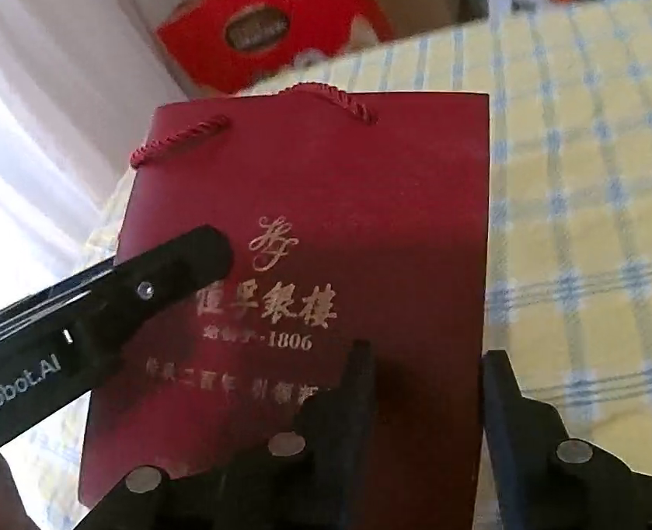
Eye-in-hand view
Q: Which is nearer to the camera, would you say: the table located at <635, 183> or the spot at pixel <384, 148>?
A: spot at pixel <384, 148>
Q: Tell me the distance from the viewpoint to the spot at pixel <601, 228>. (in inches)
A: 7.3
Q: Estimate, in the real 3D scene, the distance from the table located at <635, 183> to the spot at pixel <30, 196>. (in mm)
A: 643
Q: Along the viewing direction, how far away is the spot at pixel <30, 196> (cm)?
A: 53.9
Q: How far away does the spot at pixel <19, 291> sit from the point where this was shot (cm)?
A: 58.6
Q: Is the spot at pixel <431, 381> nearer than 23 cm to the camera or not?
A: Yes.
